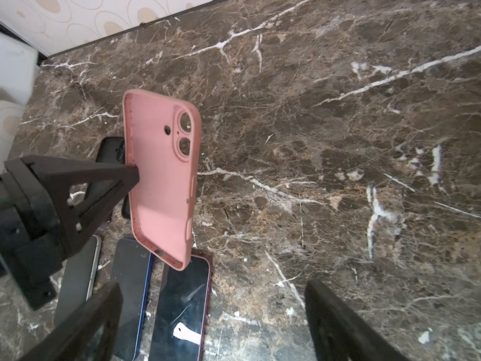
Break down the path from the hand to the phone seen at x=179, y=328 into its three gripper-frame parts. Measure in centimeters. left 4.2 centimeters, down 20.0 centimeters and forward 9.5 centimeters
left or right for the pink case seen at x=162, y=196 left
Give the along-axis distance from the fingertip plane to the pink case seen at x=162, y=196. Measure in centimeters. roughly 9.9 centimeters
